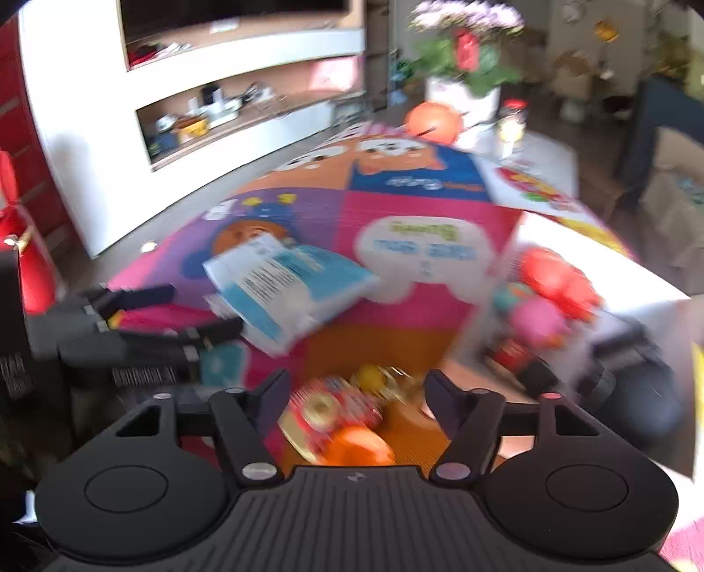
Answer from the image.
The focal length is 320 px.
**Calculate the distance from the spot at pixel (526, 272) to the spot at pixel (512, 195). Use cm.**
19.1 cm

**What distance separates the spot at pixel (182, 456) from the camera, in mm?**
55 mm

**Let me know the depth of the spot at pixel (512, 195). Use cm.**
40.3 cm

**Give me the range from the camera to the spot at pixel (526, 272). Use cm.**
26.7 cm

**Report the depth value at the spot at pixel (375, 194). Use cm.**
39.3 cm

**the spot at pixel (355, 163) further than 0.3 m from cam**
yep

